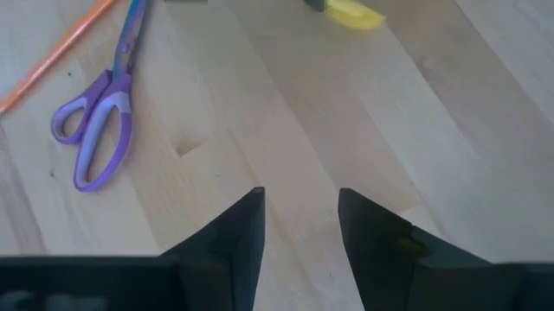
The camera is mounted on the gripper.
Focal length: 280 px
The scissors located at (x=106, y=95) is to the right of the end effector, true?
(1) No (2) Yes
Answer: (1) No
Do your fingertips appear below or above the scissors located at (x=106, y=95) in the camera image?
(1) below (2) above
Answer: (1) below
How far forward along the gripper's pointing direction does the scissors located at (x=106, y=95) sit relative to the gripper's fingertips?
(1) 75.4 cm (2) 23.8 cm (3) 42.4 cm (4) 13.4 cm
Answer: (4) 13.4 cm
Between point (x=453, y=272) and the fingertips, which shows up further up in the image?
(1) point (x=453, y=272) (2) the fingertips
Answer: (2) the fingertips
